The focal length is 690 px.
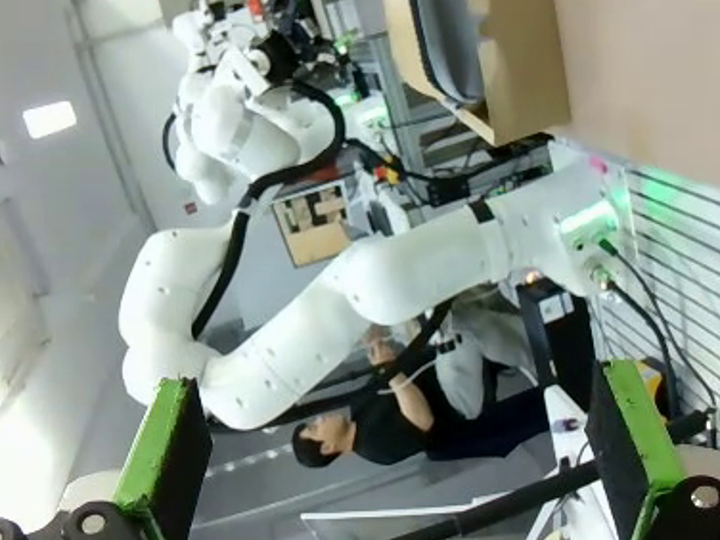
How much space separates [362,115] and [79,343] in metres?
2.33

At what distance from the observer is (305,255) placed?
3504 mm

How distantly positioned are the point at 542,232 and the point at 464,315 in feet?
6.17

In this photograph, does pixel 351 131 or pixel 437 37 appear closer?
pixel 437 37

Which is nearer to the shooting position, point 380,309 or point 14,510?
point 380,309

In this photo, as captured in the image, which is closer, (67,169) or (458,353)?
(458,353)

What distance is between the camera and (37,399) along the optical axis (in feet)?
10.17

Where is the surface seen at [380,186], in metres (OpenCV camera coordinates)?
(0.081, -0.333, 2.786)

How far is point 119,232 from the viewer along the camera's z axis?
190.32 inches

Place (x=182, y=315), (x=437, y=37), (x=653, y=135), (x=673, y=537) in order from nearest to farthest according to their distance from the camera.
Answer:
1. (x=673, y=537)
2. (x=653, y=135)
3. (x=437, y=37)
4. (x=182, y=315)

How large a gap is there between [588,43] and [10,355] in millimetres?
3056

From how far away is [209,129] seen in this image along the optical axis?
3.414ft

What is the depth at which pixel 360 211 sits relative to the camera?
11.036 feet

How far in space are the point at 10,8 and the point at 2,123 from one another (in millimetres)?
844

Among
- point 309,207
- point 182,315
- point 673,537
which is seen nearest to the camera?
point 673,537

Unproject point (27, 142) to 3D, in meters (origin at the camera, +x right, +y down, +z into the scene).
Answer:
(-1.885, -0.693, 3.609)

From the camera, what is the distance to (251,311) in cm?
525.4

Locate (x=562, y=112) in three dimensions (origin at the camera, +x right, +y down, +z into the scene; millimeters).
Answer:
(198, -152, 653)

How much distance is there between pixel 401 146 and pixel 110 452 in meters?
2.54

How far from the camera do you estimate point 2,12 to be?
138.24 inches

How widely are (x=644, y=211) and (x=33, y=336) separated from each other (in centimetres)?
313.9

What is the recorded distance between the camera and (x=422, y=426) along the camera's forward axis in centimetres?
272.1

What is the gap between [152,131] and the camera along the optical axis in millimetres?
5084
